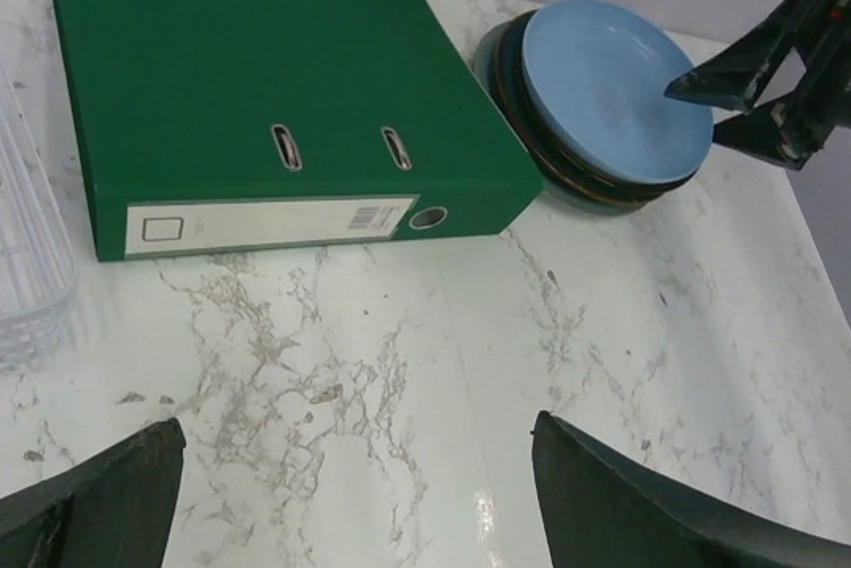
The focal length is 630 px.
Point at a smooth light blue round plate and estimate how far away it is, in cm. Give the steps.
Position in the image: (598, 66)
Edge pixels: (538, 11), (695, 169)
Span in the image = sqrt((695 - 538)**2 + (169 - 11)**2) = 223 px
Actual span ~ 20.0 cm
Depth = focal length * actual span / span in the image = 630 * 20.0 / 223 = 56.5 cm
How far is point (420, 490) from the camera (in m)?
0.432
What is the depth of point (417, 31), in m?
0.530
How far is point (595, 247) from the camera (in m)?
0.574
